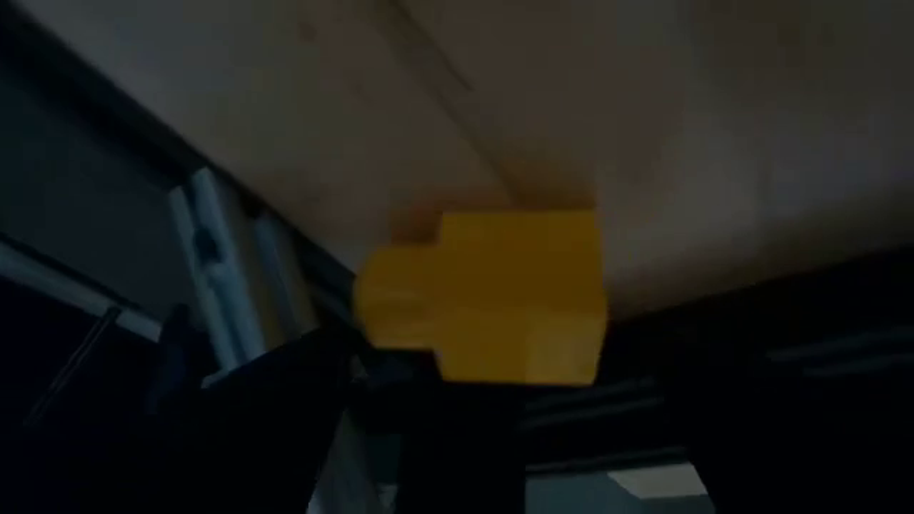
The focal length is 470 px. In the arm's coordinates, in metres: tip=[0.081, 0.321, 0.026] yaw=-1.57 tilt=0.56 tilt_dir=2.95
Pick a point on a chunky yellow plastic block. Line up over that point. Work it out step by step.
Chunky yellow plastic block: at (491, 291)
Spot straight below the gripper: (506, 337)
Gap right in the picture ≈ -0.004 m
Gap up in the picture ≈ 0.013 m
Picture right, in the arm's axes = (cos(yaw), sin(yaw)) = (cos(-1.57), sin(-1.57)) = (0.001, -1.000)
Picture up, in the arm's axes = (-sin(yaw), cos(yaw)) = (1.000, 0.001)
Move = gap right · picture right + gap up · picture up = -0.004 · (0.001, -1.000) + 0.013 · (1.000, 0.001) = (0.013, 0.004) m
Target = tip + move = (0.081, 0.321) + (0.013, 0.004) = (0.094, 0.325) m
Distance to move = √(0.013² + 0.004²) = 0.014 m
Already lined up (within 0.02 m)? 0.014 < 0.02, so yes
